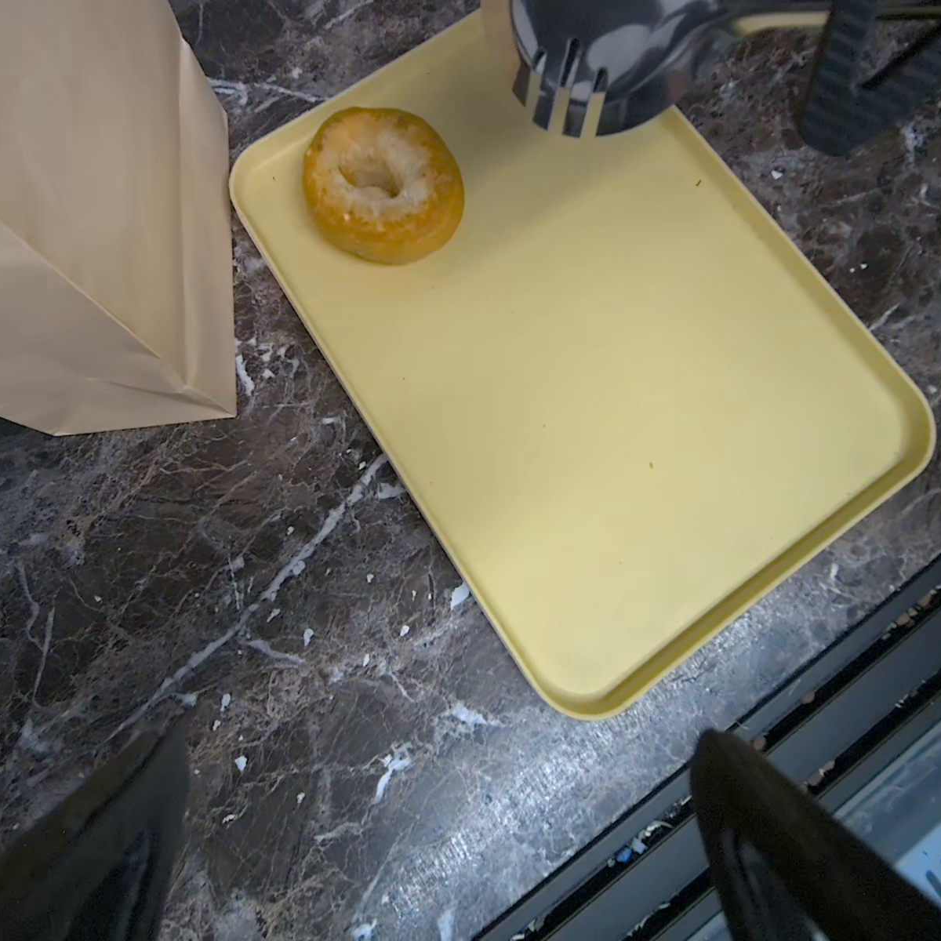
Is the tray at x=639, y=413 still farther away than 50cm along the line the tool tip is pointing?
Nope.

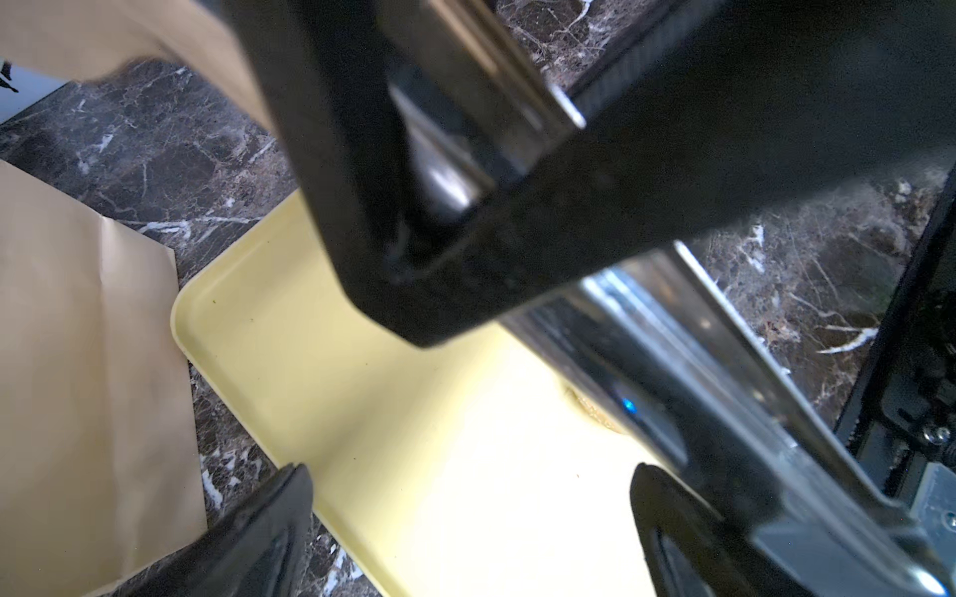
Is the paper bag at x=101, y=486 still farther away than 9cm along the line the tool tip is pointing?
Nope.

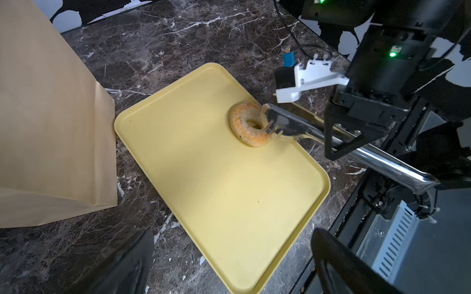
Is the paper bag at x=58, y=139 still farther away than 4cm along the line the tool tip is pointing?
Yep.

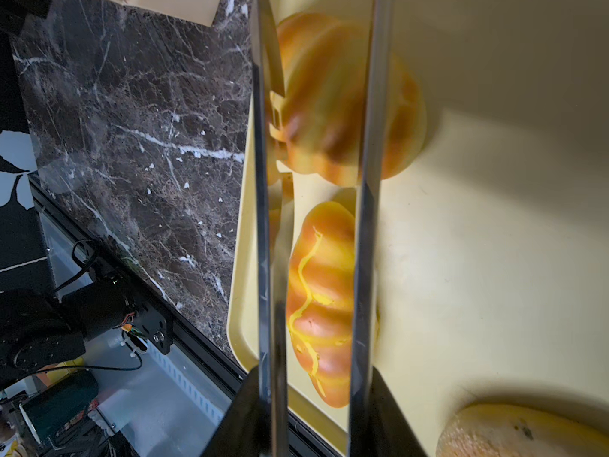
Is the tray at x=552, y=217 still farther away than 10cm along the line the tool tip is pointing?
Nope.

